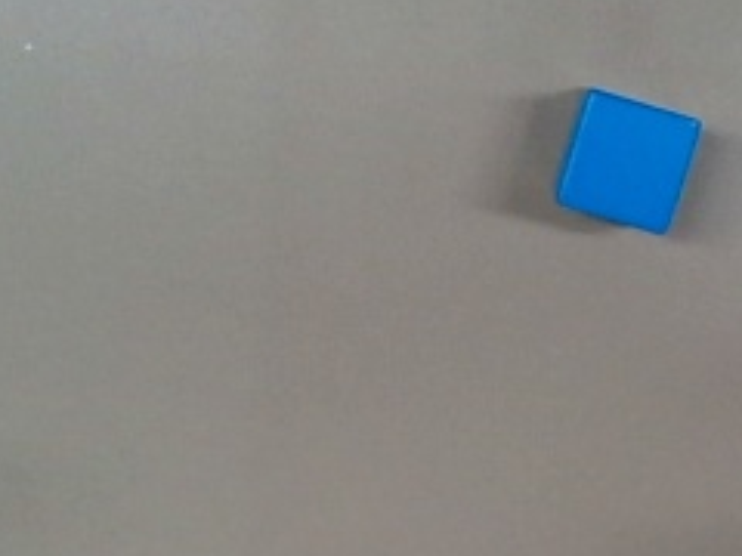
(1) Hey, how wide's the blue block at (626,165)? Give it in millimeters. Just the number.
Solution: 50
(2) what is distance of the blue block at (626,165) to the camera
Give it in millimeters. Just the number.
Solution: 498
